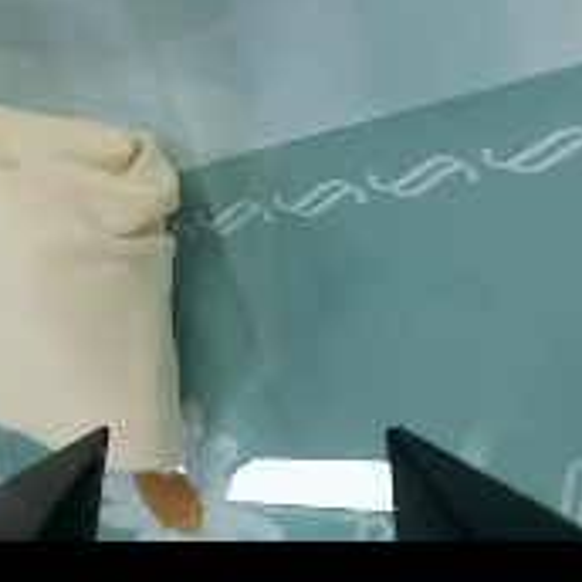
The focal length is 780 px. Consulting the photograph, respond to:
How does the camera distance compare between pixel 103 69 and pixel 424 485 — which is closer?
pixel 424 485

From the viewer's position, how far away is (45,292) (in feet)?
0.86

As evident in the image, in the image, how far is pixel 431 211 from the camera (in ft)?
0.73

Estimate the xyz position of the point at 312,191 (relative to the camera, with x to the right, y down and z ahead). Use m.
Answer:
(0.007, -0.031, 0.240)

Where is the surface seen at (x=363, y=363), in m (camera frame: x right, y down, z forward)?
(0.024, 0.024, 0.255)

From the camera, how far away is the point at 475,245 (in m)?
0.22

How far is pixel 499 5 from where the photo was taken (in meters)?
0.19

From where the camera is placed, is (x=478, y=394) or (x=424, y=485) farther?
(x=478, y=394)

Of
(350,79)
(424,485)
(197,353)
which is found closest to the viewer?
(424,485)

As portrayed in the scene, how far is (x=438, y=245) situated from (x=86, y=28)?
141 millimetres

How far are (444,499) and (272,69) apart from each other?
135mm

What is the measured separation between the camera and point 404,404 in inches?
9.92

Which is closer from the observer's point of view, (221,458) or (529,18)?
(529,18)

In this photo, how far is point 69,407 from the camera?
10.86 inches

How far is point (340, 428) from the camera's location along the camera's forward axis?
0.27 m

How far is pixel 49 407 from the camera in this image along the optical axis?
282 millimetres

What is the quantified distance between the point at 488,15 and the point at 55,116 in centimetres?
16.3

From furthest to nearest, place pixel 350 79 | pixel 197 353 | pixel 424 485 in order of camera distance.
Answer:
pixel 197 353, pixel 350 79, pixel 424 485

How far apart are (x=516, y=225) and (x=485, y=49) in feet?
0.15

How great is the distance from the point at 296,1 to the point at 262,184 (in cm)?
5.6

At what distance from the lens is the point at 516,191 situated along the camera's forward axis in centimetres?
20.7

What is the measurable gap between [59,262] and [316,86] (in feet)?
0.34

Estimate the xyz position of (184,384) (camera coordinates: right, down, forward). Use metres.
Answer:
(-0.043, 0.037, 0.308)
